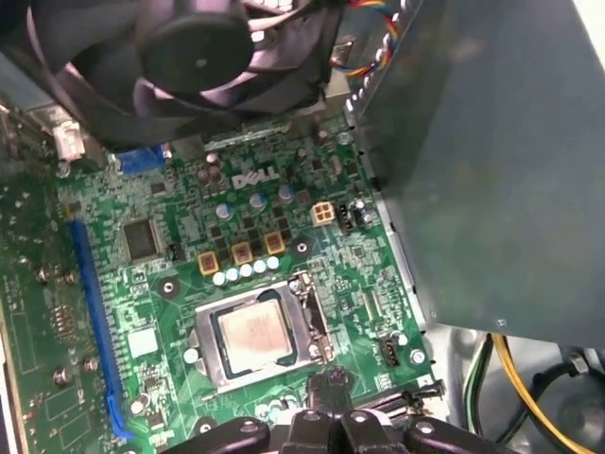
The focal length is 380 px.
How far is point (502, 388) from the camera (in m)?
0.22
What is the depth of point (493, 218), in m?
0.13
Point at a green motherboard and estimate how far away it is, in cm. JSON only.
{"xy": [240, 274], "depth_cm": 20.3}
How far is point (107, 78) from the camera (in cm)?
12.6
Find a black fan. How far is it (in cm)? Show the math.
Location: (149, 71)
Edge pixels: (44, 73), (329, 73)
Size in pixels = 329 - 44 = 285 px
Actual size ~ 9.6 cm
Depth = focal length * actual size / size in pixels = 380 * 9.6 / 285 = 12.8 cm
